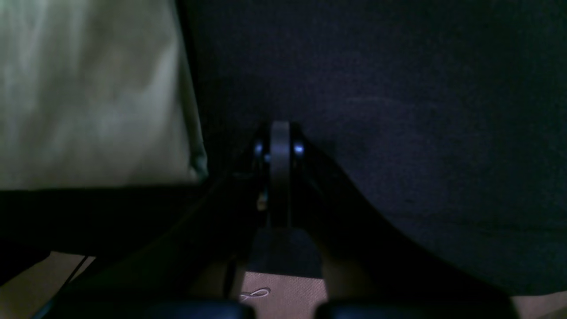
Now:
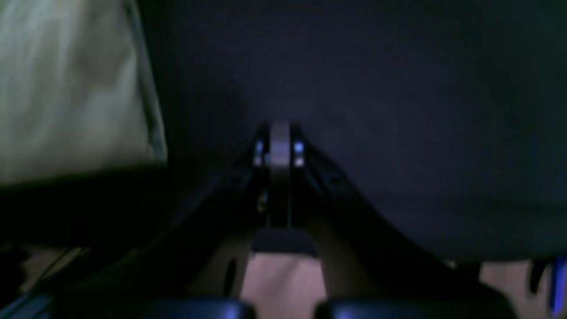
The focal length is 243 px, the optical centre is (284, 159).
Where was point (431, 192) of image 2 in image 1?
[539, 224]
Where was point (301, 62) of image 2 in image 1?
[381, 50]
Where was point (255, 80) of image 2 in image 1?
[314, 77]
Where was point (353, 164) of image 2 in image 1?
[438, 186]
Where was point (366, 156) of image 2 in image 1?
[457, 178]
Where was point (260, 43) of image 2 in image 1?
[323, 23]
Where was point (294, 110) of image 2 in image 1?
[365, 117]
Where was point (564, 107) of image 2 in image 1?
out of view
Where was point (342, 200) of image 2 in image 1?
on the gripper
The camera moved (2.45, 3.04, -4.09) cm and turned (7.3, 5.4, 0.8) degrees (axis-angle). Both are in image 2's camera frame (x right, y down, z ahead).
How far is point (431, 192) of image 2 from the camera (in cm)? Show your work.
Match in image 1: (539, 224)
Lens distortion: small
Without the rotation = (539, 224) rotated by (-7.3, -5.4, -0.8) degrees = (505, 248)
Shift in x = 505 - 431 = 74 px
Pixels from centre = 505 - 284 = 221 px
Depth = (focal length * move right - pixels from centre * move ahead) / shift = (243 * 2.45 - 221 * (-4.09)) / 74 = (595.35 - (-903.89)) / 74 = 1499.24 / 74 = 20.3 cm
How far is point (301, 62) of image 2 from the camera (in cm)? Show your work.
Match in image 1: (381, 50)
Lens distortion: small
Without the rotation = (381, 50) rotated by (-7.3, -5.4, -0.8) degrees = (350, 87)
Shift in x = 350 - 301 = 49 px
Pixels from centre = 350 - 284 = 66 px
Depth = (focal length * move right - pixels from centre * move ahead) / shift = (243 * 2.45 - 66 * (-4.09)) / 49 = (595.35 - (-269.94)) / 49 = 865.29 / 49 = 17.7 cm
